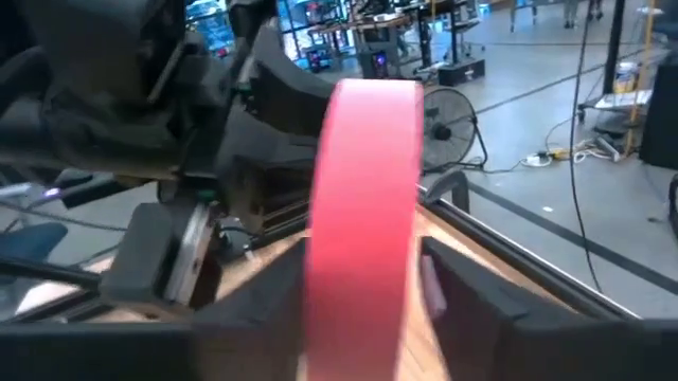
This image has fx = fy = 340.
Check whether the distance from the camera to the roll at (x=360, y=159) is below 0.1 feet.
no
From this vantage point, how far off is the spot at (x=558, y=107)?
9.7 feet
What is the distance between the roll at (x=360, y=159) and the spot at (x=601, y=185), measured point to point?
7.6 feet
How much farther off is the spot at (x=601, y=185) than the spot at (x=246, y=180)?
5.7 feet
